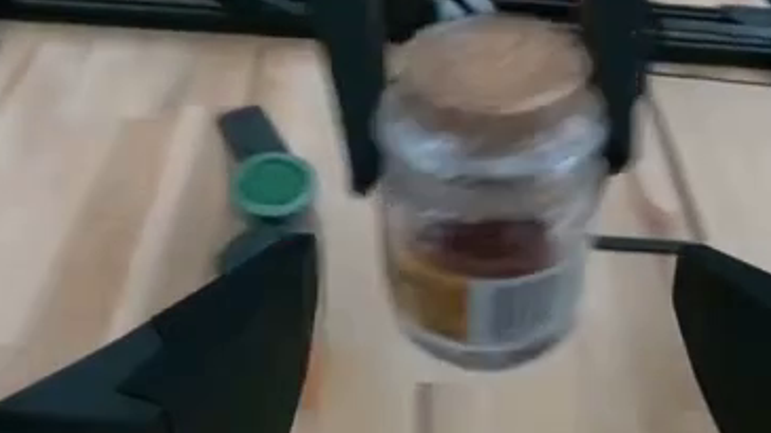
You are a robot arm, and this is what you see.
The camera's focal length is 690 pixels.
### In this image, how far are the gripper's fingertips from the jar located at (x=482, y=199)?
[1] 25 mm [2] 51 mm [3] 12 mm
[3] 12 mm

